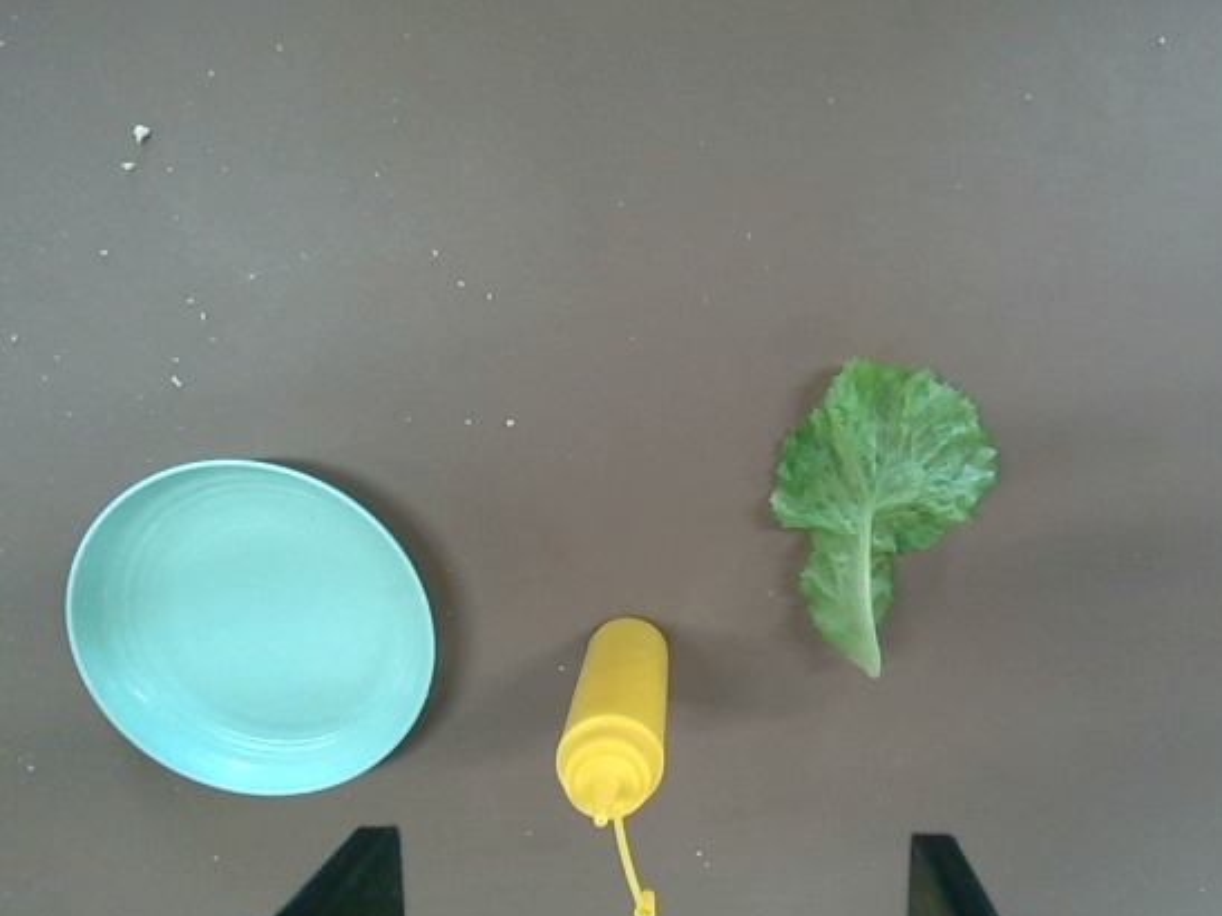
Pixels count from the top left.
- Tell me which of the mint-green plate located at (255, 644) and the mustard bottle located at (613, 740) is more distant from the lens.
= mint-green plate
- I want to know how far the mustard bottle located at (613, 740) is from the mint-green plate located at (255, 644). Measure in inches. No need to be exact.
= 10
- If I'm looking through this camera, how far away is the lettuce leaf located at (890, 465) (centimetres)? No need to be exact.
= 47
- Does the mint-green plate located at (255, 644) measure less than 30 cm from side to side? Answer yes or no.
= yes
